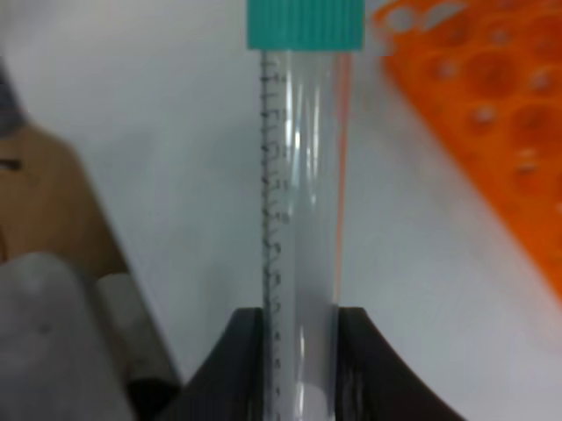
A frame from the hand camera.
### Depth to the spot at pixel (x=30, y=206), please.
About 137.9 cm.

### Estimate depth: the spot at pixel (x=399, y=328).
About 30.8 cm.

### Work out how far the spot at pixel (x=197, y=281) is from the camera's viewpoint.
About 34.6 cm.

